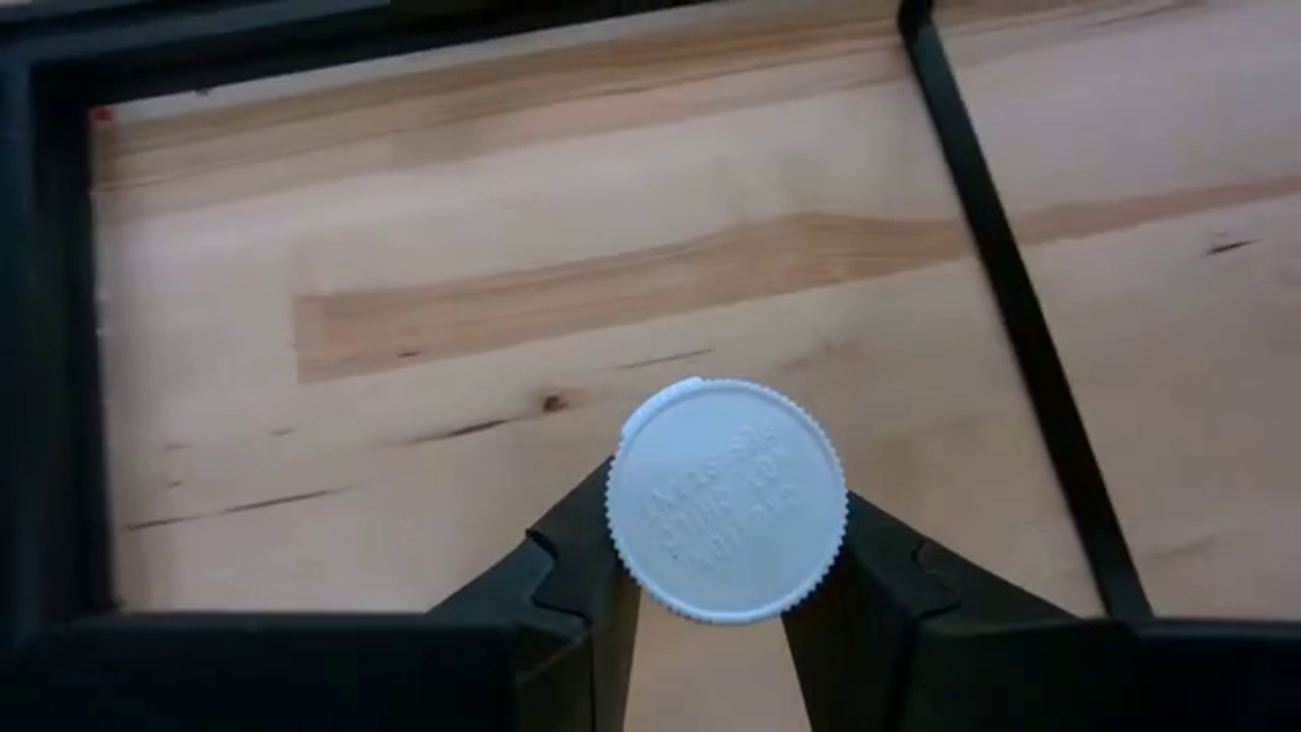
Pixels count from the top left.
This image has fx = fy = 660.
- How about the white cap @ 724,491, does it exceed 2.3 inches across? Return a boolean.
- false
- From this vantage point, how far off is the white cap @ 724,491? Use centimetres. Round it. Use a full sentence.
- The white cap @ 724,491 lies at roughly 7 centimetres from the camera.
